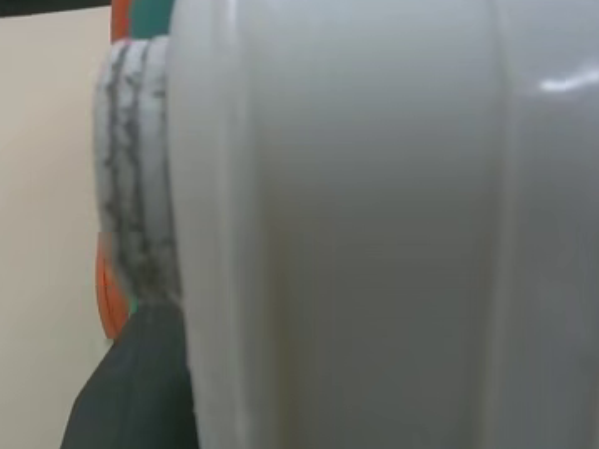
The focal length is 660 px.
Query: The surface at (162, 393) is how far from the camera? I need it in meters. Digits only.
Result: 0.064
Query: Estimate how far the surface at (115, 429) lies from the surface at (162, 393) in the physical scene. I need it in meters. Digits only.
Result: 0.006
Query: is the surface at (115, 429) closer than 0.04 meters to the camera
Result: No.
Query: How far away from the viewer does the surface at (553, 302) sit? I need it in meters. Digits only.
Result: 0.062
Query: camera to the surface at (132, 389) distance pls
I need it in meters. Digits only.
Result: 0.065
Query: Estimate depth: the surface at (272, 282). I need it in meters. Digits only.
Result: 0.059
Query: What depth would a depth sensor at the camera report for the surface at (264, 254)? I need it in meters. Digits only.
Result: 0.059
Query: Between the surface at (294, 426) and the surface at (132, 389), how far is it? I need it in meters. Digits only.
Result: 0.016
